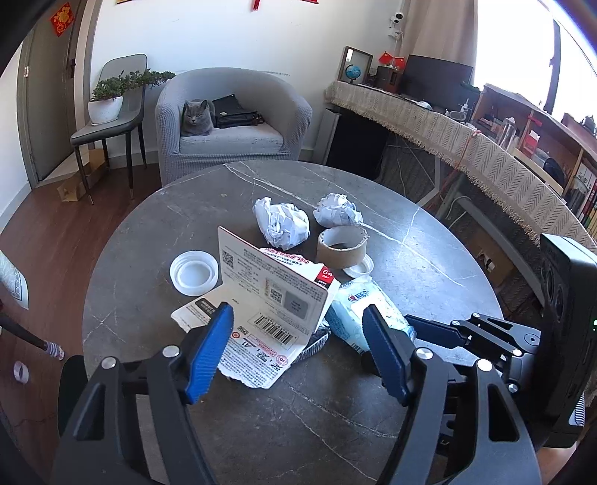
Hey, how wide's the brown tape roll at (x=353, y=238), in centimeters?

4.5 centimeters or so.

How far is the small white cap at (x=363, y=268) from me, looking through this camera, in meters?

Maybe 0.219 meters.

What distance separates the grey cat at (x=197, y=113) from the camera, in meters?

I'd estimate 0.749 meters.

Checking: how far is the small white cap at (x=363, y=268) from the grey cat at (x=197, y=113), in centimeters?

Straight line: 89.9 centimeters.

